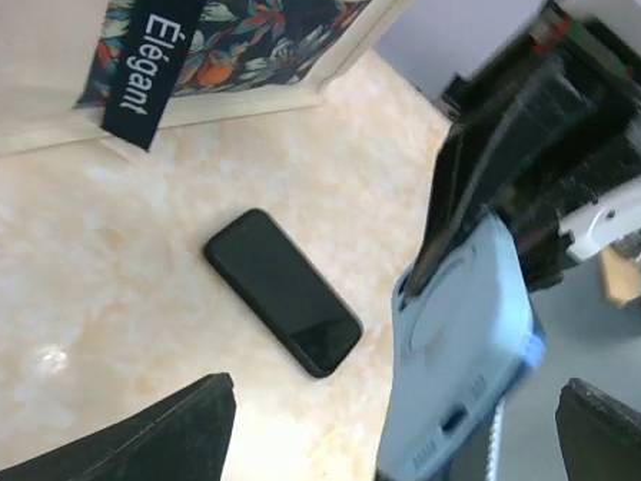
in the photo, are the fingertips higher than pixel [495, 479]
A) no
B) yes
B) yes
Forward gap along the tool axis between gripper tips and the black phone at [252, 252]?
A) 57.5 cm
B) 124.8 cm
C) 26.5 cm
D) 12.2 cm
C) 26.5 cm
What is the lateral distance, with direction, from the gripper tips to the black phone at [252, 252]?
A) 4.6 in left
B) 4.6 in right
A) 4.6 in left
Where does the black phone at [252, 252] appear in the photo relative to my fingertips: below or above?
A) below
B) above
B) above
